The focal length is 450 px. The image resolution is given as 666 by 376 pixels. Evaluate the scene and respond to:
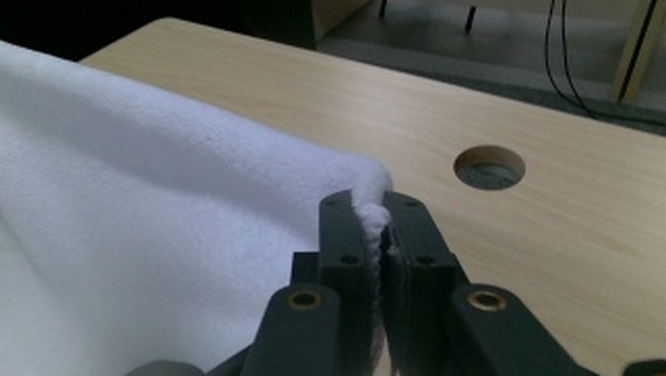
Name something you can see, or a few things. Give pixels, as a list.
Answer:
- cloth (100,234)

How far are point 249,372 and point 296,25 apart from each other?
4.656 ft

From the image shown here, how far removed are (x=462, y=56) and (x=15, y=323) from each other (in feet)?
5.378

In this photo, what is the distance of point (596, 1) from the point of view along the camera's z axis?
122.5 cm

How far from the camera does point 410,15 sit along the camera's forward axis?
6.387 ft

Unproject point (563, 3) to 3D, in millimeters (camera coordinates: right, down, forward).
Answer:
(647, -519, 1277)

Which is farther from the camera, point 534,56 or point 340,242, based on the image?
point 534,56

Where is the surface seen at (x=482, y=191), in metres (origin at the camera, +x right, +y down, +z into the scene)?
(0.104, 0.002, 0.313)

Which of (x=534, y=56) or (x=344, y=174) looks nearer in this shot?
(x=344, y=174)

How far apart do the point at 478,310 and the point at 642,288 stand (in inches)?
9.11

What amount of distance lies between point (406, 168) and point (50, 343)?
254mm

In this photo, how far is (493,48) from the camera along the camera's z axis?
5.406 feet

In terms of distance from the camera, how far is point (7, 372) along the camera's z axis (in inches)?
9.32

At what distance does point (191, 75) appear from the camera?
0.517m

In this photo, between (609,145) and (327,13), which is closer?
(609,145)

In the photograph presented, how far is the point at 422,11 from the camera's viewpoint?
195.7 centimetres

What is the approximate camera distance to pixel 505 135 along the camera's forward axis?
0.352m

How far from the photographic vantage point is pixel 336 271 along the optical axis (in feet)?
0.247
